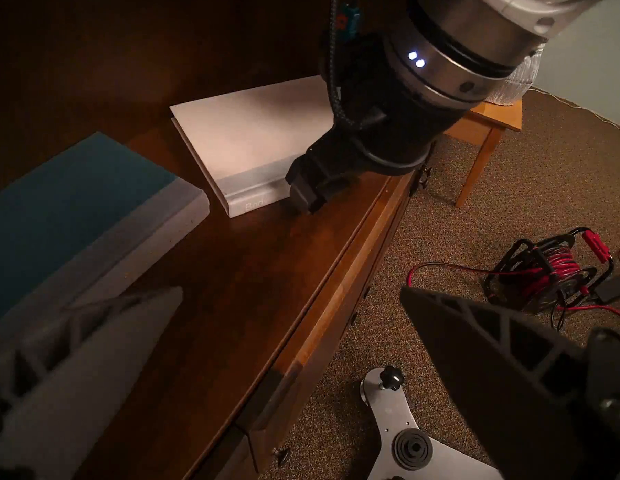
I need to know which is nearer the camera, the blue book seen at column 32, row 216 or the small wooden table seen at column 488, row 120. The blue book.
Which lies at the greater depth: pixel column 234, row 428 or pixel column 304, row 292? Pixel column 304, row 292.
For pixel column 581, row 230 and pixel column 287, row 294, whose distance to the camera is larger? Pixel column 581, row 230.
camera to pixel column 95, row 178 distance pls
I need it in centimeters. 28.2 cm.
